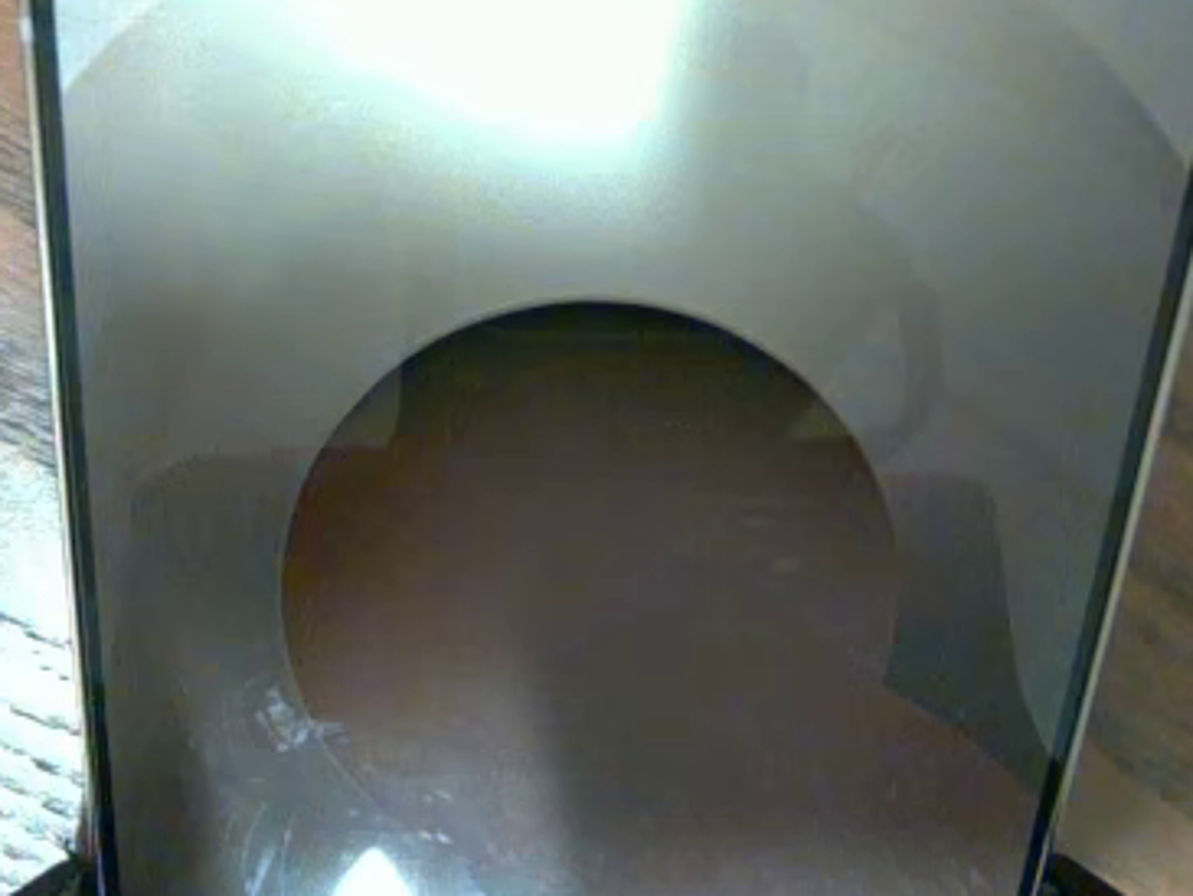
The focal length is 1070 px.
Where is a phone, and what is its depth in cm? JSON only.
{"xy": [622, 286], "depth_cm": 7.1}
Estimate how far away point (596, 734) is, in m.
0.08
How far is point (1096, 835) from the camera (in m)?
0.10
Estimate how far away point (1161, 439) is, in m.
0.08
